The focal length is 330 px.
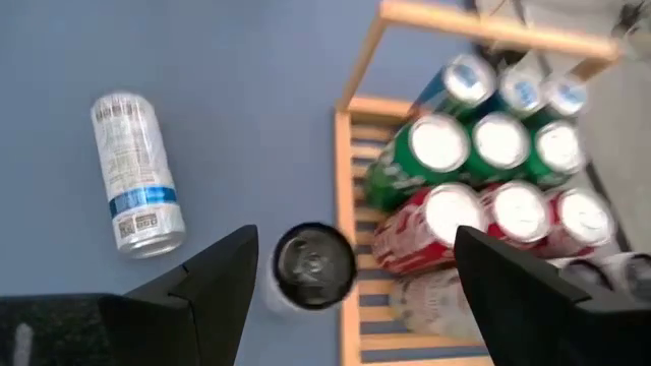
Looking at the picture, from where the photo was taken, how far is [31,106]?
33.8 cm

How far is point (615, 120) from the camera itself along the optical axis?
165.8 centimetres

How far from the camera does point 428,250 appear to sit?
10.62 inches

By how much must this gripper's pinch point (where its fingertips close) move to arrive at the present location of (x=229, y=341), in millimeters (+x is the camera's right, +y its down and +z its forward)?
(-36, 20, -27)

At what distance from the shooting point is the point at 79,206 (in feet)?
1.03

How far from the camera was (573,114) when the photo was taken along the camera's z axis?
0.33m

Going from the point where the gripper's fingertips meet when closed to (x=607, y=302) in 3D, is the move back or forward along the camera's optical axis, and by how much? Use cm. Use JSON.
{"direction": "back", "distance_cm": 4.8}

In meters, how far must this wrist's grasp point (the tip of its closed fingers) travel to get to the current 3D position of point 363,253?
0.26

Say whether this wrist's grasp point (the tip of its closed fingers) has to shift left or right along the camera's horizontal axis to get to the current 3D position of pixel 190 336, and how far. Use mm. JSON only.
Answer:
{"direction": "left", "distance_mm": 37}

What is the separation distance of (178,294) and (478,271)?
0.247 feet

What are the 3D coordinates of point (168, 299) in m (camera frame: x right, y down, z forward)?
(-0.030, 0.021, 0.060)

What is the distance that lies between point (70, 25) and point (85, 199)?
8.64 inches

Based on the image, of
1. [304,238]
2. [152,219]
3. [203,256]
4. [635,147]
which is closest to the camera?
[203,256]

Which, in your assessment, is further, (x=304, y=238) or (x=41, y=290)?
(x=41, y=290)

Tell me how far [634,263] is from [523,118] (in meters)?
0.15

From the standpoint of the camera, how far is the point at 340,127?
0.40 m

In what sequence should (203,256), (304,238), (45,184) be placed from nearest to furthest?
(203,256) < (304,238) < (45,184)

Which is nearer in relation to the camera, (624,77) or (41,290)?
(41,290)

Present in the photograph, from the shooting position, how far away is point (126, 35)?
394 millimetres

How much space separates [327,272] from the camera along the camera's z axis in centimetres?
20.6

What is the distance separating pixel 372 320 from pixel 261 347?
112 millimetres

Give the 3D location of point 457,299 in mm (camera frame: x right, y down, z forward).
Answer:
(92, 82, 238)

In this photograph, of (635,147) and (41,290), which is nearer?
(41,290)

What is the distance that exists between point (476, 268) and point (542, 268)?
0.061ft

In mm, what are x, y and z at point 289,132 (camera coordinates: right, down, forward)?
(-49, -64, 399)

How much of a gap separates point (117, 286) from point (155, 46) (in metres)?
0.28

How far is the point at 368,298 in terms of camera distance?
345 millimetres
